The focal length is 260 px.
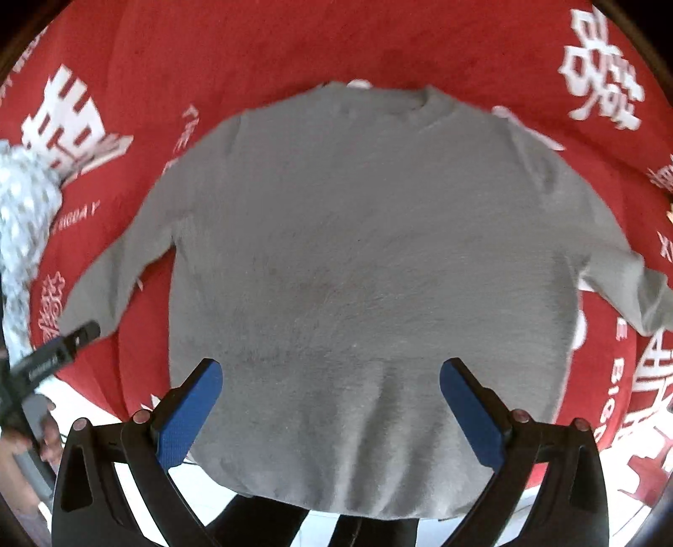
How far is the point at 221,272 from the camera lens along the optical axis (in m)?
0.219

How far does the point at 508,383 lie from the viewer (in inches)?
6.66

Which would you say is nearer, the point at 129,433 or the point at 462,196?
the point at 129,433

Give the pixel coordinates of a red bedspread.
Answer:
(253, 46)

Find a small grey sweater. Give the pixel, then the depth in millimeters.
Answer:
(370,253), 199 millimeters

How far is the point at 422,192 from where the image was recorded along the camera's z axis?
202mm

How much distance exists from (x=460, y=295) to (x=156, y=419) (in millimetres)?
203

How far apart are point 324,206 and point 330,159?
0.052m

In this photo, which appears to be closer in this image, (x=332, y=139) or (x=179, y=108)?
(x=332, y=139)

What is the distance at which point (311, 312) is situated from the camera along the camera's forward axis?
20.0 centimetres

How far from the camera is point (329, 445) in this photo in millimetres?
191

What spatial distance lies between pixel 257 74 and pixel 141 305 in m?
0.322

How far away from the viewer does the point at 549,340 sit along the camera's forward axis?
0.545 feet

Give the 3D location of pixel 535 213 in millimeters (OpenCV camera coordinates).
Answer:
(197, -69, 184)

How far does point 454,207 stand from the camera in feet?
0.641

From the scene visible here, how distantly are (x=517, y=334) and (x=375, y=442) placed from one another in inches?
5.87

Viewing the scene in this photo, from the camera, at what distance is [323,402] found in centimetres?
19.4

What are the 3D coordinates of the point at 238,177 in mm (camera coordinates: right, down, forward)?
(-91, -107, 231)

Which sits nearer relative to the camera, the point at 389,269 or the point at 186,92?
the point at 389,269
